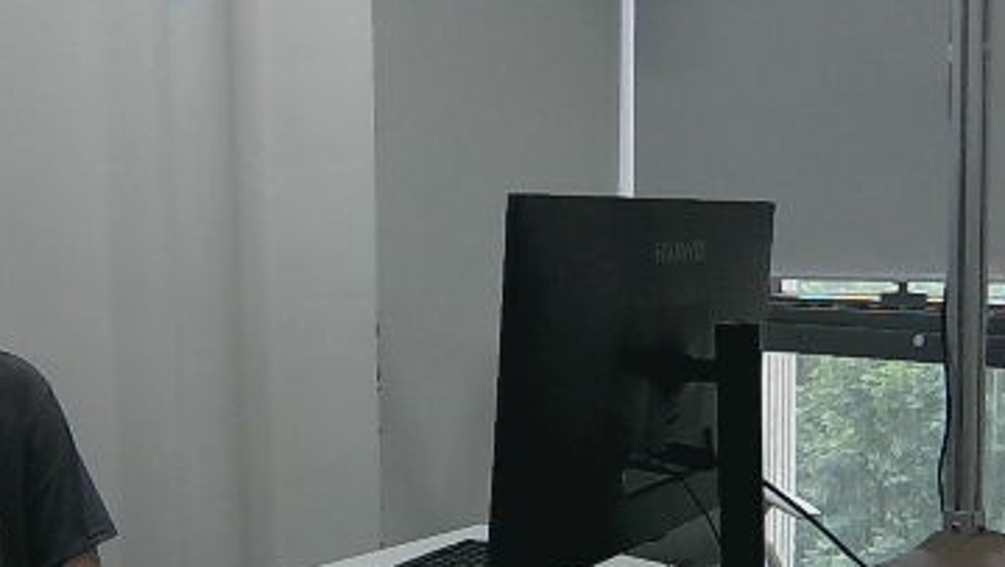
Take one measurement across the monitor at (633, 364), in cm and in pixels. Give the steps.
Real span ≈ 31.2 cm
Edge pixels: (626, 547), (640, 198)
Span in the image = √((640 - 626)² + (547 - 198)²) = 349 px
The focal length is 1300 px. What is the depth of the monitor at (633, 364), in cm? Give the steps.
Depth = focal length × real span / span in the image = 1300 × 31.2 / 349 = 116.2 cm
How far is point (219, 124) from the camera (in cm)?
251.8
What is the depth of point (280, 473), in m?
2.54
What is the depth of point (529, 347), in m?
1.00
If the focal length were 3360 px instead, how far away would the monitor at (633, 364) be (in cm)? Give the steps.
Depth = focal length × real span / span in the image = 3360 × 31.2 / 349 = 300.4 cm
